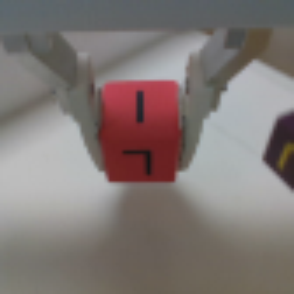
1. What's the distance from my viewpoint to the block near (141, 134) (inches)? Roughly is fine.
Roughly 7 in.
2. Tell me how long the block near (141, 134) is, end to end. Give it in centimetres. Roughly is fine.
Estimated 5 cm.
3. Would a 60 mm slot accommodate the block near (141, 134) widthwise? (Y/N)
Y
